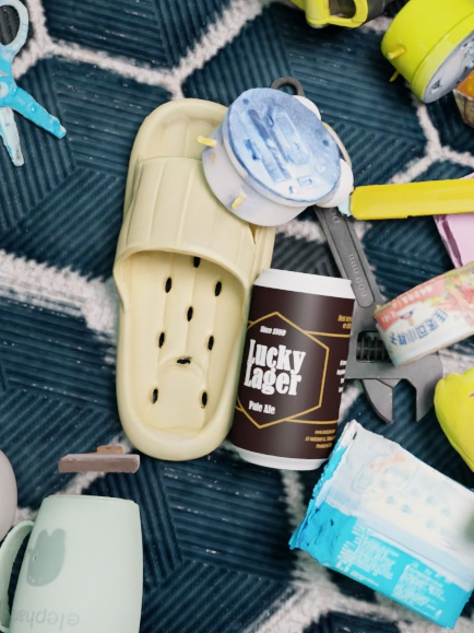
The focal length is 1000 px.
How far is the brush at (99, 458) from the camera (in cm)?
64.2
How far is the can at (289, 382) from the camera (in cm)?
68.5
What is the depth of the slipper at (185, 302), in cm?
69.8
